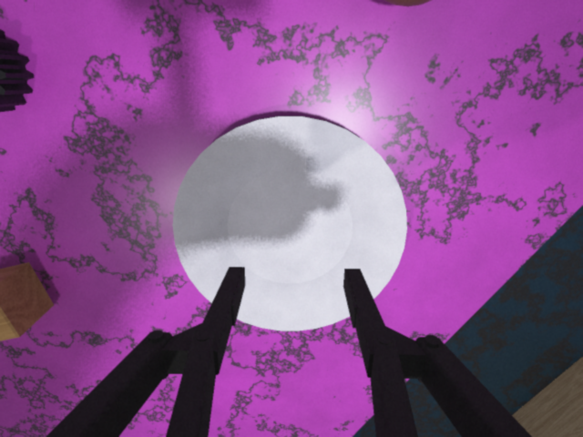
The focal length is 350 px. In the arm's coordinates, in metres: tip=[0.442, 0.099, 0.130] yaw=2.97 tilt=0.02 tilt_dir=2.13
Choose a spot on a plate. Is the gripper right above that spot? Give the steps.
Plate: at (290, 219)
Going straight down, the gripper lands at: (294, 210)
Error right in the image ≈ -0.003 m
Error up in the image ≈ -0.007 m
Image right, in the arm's axes = (cos(yaw), sin(yaw)) = (cos(2.97), sin(2.97)) = (-0.985, 0.171)
Image up, in the arm's axes = (-sin(yaw), cos(yaw)) = (-0.171, -0.985)
Move = error right × image right + error up × image up = -0.003 × (-0.985, 0.171) + (-0.007) × (-0.171, -0.985) = (0.004, 0.006) m
Goal = tip + move = (0.442, 0.099) + (0.004, 0.006) = (0.446, 0.105) m
Length of the move = √(0.004² + 0.006²) = 0.007 m
Lined up (within 0.02 m)? 0.007 < 0.02, so yes
